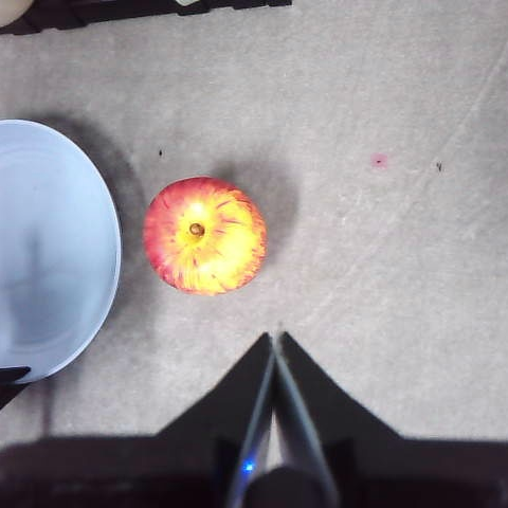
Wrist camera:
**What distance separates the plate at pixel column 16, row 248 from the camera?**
39.6 centimetres.

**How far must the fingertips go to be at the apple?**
16.0 centimetres.

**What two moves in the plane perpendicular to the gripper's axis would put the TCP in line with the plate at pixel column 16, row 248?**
Left 21.4 centimetres / down 6.8 centimetres.

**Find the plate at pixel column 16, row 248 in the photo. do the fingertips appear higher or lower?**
Lower.

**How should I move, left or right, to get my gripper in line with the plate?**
Left.

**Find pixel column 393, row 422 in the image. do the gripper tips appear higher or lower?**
Higher.

